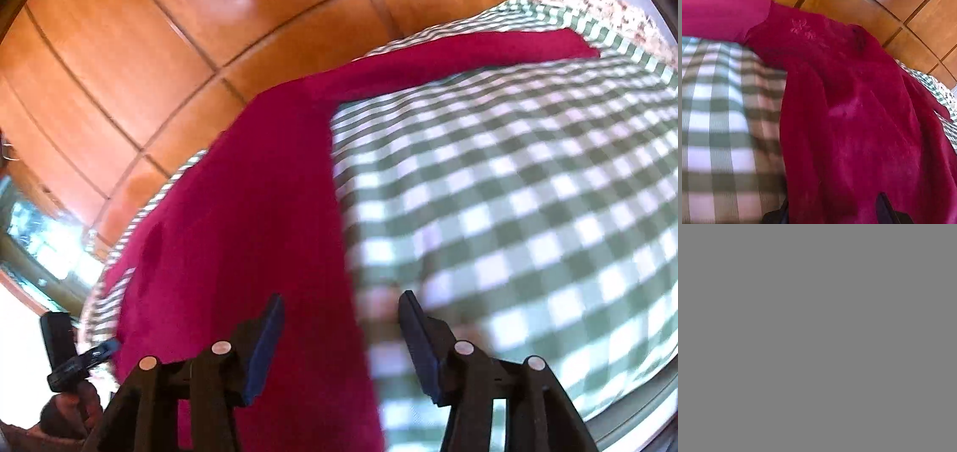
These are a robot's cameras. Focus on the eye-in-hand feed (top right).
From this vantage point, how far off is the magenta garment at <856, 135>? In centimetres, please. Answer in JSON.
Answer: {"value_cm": 17}
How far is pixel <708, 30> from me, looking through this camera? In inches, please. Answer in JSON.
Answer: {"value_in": 8}
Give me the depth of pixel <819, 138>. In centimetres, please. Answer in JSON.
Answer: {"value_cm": 14}
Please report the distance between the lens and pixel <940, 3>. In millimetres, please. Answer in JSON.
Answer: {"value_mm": 576}
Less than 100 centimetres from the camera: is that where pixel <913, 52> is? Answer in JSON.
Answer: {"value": true}
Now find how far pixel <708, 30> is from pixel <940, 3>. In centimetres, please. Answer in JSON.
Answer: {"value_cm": 81}
